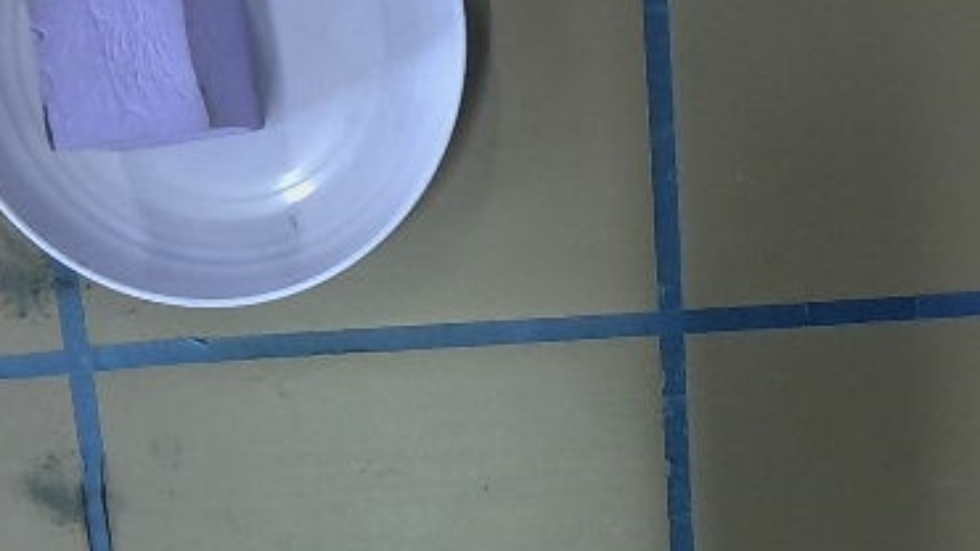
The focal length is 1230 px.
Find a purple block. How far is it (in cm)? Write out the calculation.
Location: (141, 33)
Edges: (41, 65), (247, 30)
Size in the image = sqrt((247 - 41)^2 + (65 - 30)^2) = 209 px
True size: about 7.5 cm
Distance from the camera = focal length * true size / size in the image = 1230 * 7.5 / 209 = 44.1 cm
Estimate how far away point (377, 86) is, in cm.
47.4
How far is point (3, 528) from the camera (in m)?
0.510
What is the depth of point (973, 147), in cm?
48.0
